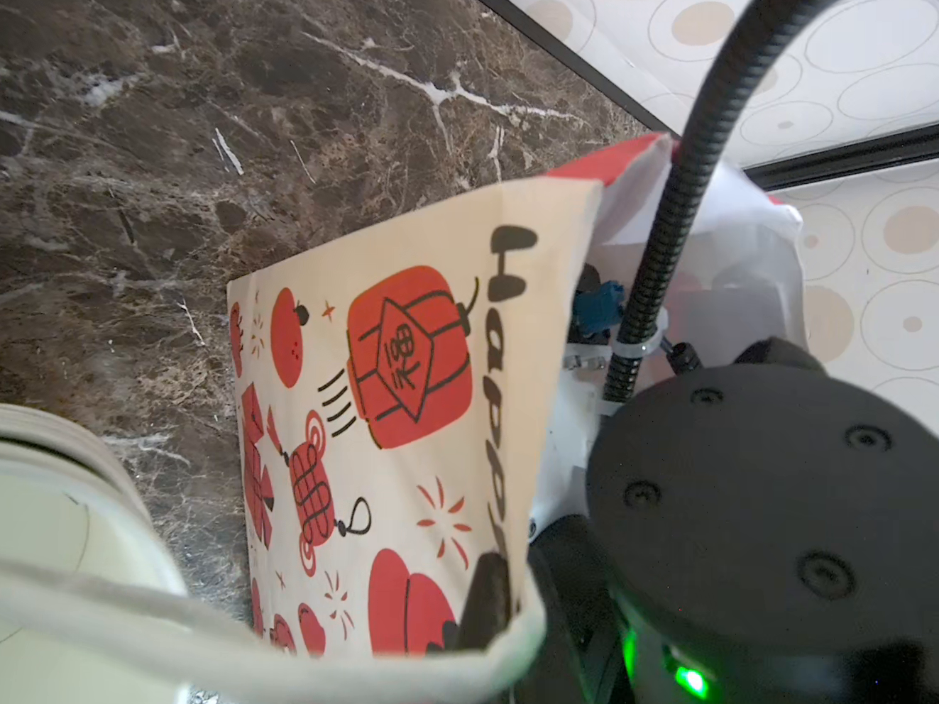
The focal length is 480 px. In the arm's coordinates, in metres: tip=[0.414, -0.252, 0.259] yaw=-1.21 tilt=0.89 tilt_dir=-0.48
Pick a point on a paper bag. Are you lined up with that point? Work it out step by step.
Paper bag: pixel (391, 416)
Where the gripper would land, going straight down: (358, 502)
Gap right in the image ~ 0.000 m
Gap up in the image ~ 0.026 m
Image right, in the arm's axes = (cos(yaw), sin(yaw)) = (cos(-1.21), sin(-1.21)) = (0.353, -0.936)
Image up, in the arm's axes = (-sin(yaw), cos(yaw)) = (0.936, 0.353)
Move = gap right * image right + gap up * image up = 0.000 * (0.353, -0.936) + 0.026 * (0.936, 0.353) = (0.024, 0.009) m
Target = tip + move = (0.414, -0.252) + (0.024, 0.009) = (0.438, -0.243) m
Distance to move = sqrt(0.024**2 + 0.009**2) = 0.026 m
Lined up (within 0.02 m)? 0.026 >= 0.02, so no
